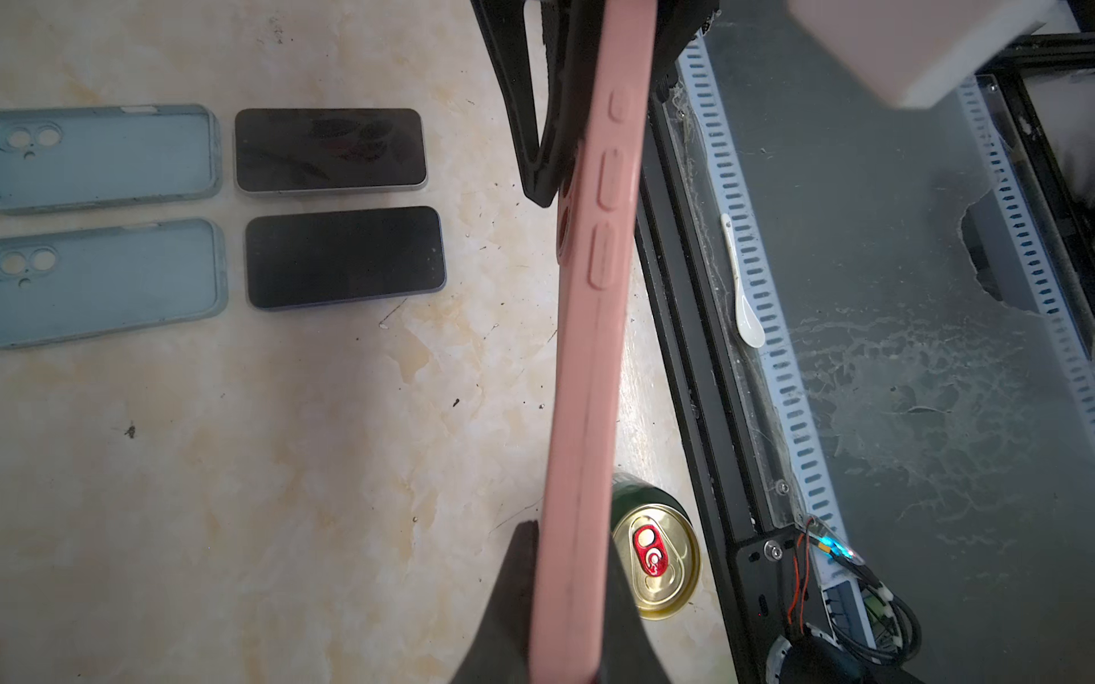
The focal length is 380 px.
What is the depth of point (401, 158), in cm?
33.6
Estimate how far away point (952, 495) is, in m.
0.373
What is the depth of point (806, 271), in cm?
39.0
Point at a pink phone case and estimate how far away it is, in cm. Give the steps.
Location: (599, 195)
Opposite edges: (557, 338), (622, 344)
Size in pixels = √((622 - 557)² + (344 - 338)²) = 65 px
Physical size ≈ 1.1 cm
Distance from the camera = focal length · physical size / size in pixels = 380 · 1.1 / 65 = 6.4 cm
